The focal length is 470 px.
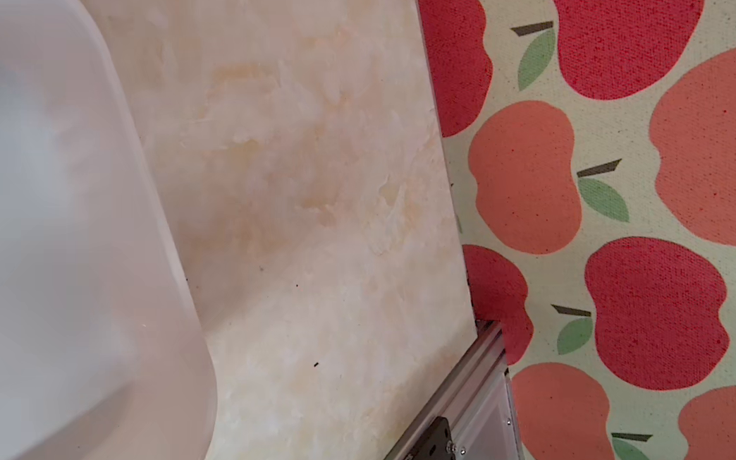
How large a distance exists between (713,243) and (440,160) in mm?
297

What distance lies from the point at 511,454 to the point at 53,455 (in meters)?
0.678

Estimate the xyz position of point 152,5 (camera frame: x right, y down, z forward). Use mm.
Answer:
(-140, -137, 292)

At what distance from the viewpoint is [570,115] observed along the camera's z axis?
622 mm

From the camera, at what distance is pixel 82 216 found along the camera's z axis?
0.238 metres

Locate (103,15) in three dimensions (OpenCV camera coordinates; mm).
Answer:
(-158, -120, 263)

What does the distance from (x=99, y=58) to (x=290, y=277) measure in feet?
0.728

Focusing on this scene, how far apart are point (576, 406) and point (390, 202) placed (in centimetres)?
42.7

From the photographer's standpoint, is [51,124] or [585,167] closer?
[51,124]

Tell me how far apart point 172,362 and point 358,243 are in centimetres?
24.9

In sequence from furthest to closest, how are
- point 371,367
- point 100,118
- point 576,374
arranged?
point 576,374 > point 371,367 > point 100,118

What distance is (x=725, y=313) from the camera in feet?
1.975

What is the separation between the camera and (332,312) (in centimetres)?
42.3

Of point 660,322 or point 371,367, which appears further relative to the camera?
point 660,322

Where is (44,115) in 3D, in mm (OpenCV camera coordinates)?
(-168, -56, 221)

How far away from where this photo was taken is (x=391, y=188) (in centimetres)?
51.8

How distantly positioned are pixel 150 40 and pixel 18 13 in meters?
0.102

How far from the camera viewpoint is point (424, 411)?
0.552m

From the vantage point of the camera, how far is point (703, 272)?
600 millimetres

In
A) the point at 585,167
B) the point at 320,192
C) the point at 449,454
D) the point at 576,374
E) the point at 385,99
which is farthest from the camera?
the point at 576,374

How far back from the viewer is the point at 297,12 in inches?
16.20

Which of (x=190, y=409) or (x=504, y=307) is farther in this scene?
(x=504, y=307)

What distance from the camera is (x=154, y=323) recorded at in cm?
23.8
